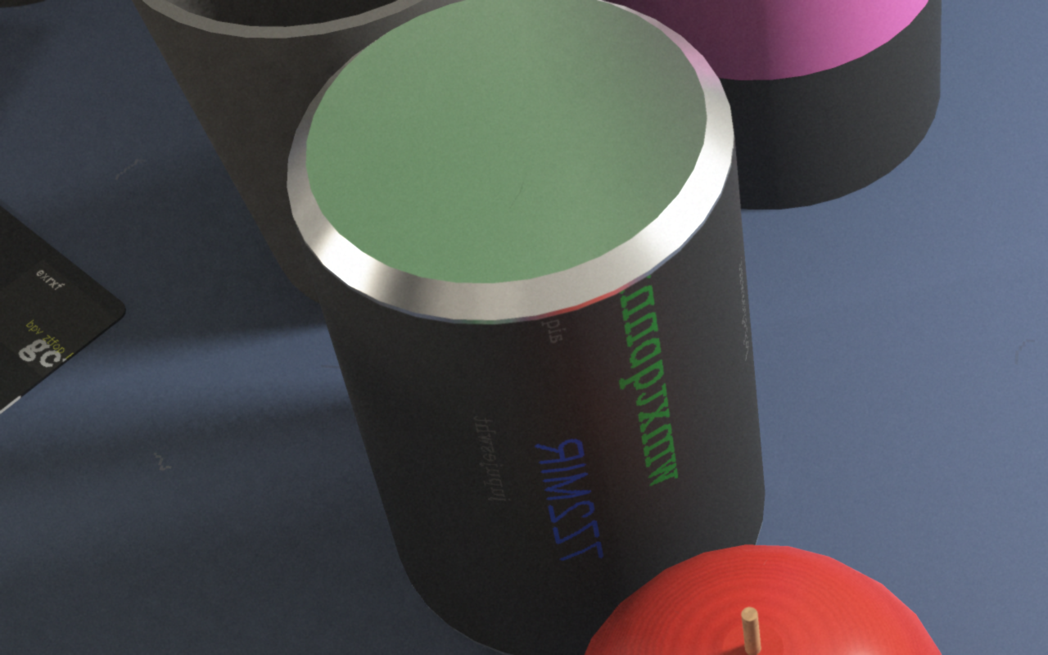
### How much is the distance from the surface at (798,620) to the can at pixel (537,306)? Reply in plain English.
Estimated: 6.6 cm.

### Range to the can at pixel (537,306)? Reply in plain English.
About 34.4 cm from the camera.

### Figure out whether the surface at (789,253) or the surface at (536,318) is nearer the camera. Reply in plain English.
The surface at (536,318) is closer.

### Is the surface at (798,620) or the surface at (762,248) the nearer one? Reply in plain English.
The surface at (798,620), I think.

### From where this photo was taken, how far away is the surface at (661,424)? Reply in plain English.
Estimated at 37.6 cm.

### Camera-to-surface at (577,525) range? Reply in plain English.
I'd estimate 38.8 cm.

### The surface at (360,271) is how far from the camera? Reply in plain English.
The camera is 35.2 cm from the surface at (360,271).

